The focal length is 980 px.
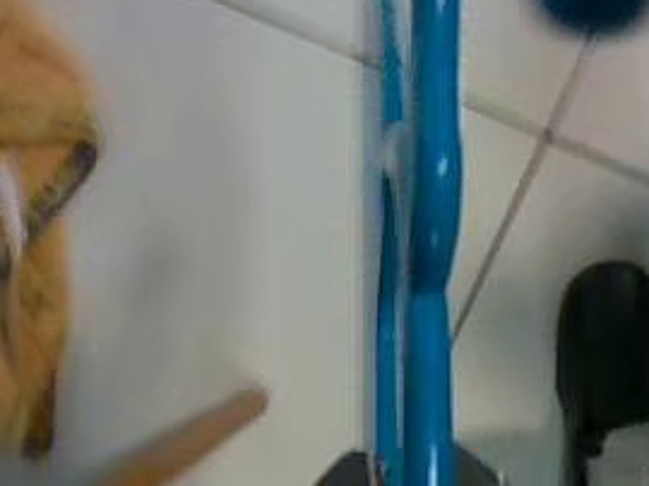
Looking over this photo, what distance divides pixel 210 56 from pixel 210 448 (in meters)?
0.285

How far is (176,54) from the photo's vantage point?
69.6cm

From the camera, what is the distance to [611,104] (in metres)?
0.641

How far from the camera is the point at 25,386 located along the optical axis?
0.750 metres

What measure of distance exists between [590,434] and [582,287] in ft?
0.329

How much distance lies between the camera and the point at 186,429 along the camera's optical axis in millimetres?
732

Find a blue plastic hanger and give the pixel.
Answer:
[424, 184]

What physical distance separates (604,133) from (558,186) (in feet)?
0.146

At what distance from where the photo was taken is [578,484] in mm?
665

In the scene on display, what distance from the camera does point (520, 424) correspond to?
69.5 cm

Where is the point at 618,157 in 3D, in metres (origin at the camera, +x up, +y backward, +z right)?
(0.054, -0.643, 0.190)

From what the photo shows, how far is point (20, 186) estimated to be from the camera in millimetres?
721

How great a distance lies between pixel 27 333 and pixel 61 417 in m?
0.069

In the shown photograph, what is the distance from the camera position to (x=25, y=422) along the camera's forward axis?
74.3cm

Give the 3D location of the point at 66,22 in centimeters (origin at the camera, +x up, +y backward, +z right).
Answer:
(15.3, -71.1, -18.2)
